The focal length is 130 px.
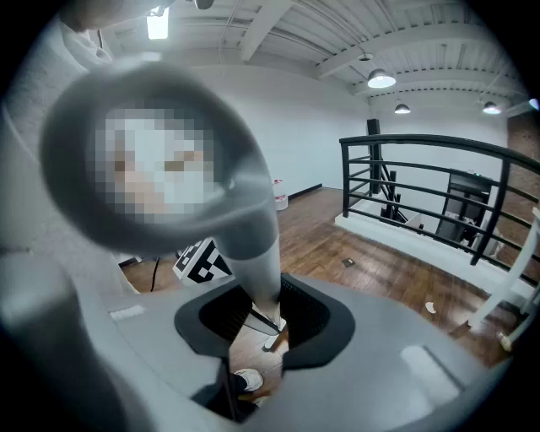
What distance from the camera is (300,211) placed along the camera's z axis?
2.096 metres

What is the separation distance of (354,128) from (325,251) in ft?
13.767

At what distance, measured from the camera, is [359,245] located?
3.588 feet

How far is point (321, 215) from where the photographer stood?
1.822m

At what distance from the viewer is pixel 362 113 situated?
327.1 cm

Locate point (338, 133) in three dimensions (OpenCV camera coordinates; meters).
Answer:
(1.918, -2.051, 2.919)

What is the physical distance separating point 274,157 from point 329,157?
1.618 metres

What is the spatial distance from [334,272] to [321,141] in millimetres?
2916

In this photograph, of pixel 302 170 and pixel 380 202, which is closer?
pixel 380 202

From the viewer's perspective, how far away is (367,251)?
1.004 m

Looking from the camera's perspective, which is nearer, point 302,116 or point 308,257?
point 308,257

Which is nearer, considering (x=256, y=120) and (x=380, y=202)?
(x=380, y=202)

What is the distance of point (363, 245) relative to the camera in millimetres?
1089

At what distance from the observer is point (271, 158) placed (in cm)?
230.9

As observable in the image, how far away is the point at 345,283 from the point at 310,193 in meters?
2.258

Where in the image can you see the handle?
[253, 253]

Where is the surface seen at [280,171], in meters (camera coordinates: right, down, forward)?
(0.251, -0.748, 2.468)

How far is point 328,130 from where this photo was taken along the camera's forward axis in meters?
2.740
